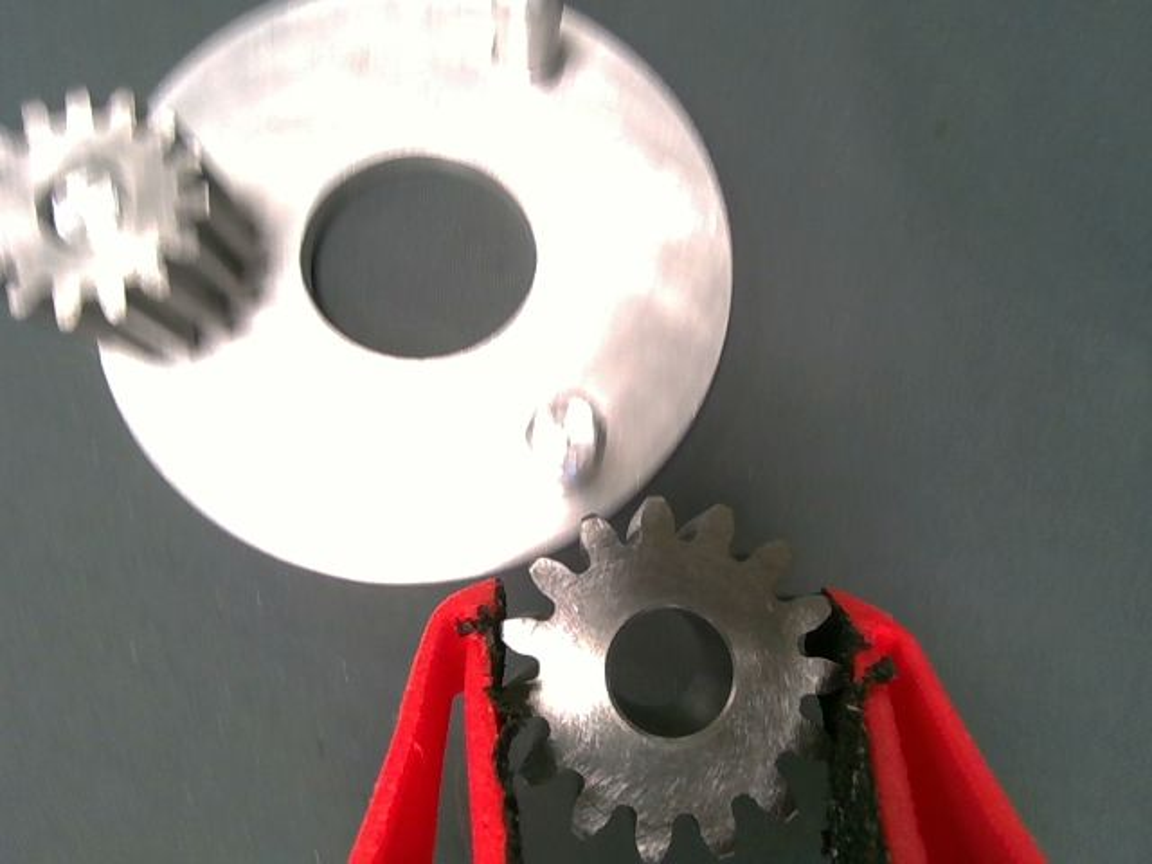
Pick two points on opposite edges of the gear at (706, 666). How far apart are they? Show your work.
Actual size ≈ 3.3 cm
Edge pixels: (549, 725), (817, 625)
Size in pixels = √((817 − 549)² + (725 − 625)²) = 286 px
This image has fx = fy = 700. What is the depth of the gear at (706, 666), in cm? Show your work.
Depth = focal length × actual size ÷ size in pixels = 700 × 3.3 ÷ 286 = 8.1 cm
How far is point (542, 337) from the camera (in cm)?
14.9
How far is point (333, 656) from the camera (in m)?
0.138
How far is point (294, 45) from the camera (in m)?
0.155
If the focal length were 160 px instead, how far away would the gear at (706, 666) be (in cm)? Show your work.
Depth = focal length × actual size ÷ size in pixels = 160 × 3.3 ÷ 286 = 1.8 cm
